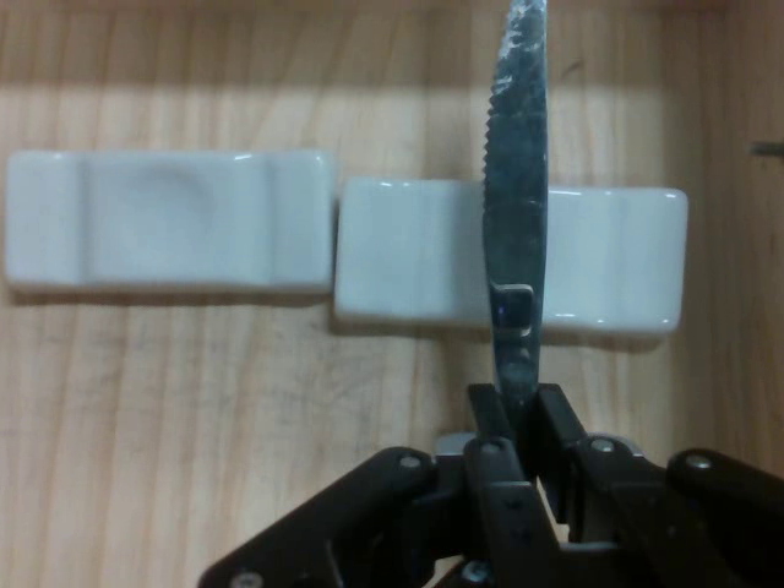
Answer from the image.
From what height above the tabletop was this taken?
The camera is at 24.6 centimetres.

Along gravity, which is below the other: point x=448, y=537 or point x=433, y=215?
Point x=433, y=215 is lower.

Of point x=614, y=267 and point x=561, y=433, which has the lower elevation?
Point x=614, y=267 is lower.

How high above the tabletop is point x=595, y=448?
Its height is 10.3 centimetres.

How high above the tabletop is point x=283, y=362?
Its height is 0.0 centimetres.

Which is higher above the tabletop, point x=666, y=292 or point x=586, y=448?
It's point x=586, y=448.

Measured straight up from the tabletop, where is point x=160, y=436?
Its height is 0.0 centimetres.

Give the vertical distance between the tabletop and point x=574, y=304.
It's 1.5 centimetres up.

